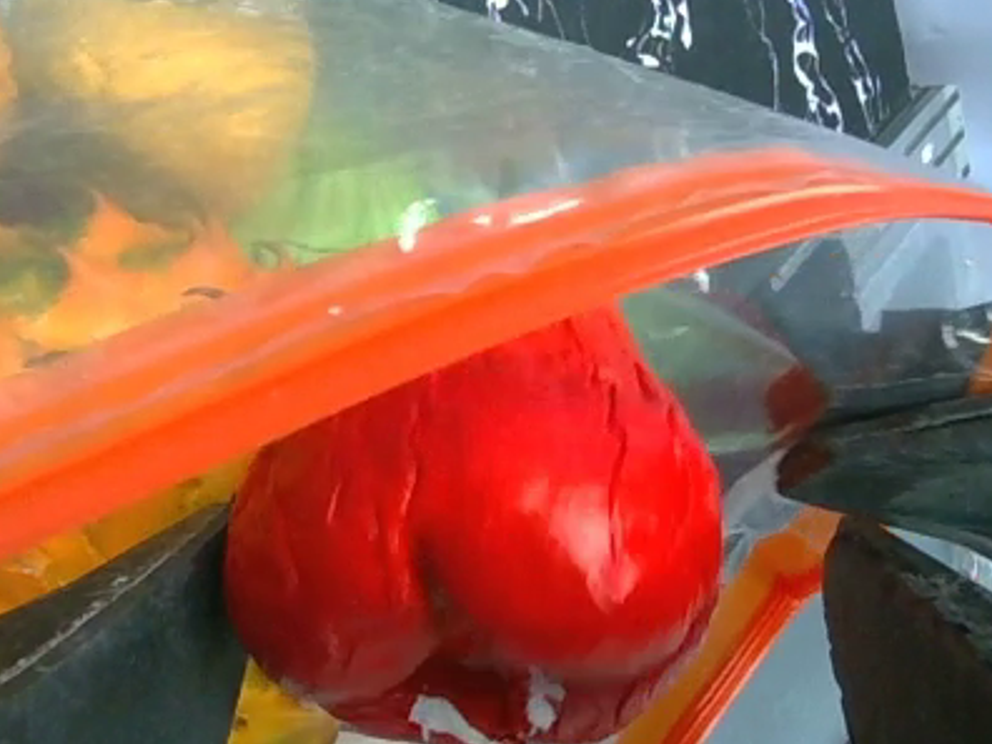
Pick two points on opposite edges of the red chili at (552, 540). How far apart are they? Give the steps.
True span ≈ 5.3 cm
Opposite edges: (261, 663), (715, 472)
Apparent span = √((715 − 261)² + (663 − 472)²) = 493 px
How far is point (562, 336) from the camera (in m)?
0.113
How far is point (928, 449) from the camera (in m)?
0.118
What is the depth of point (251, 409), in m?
0.092
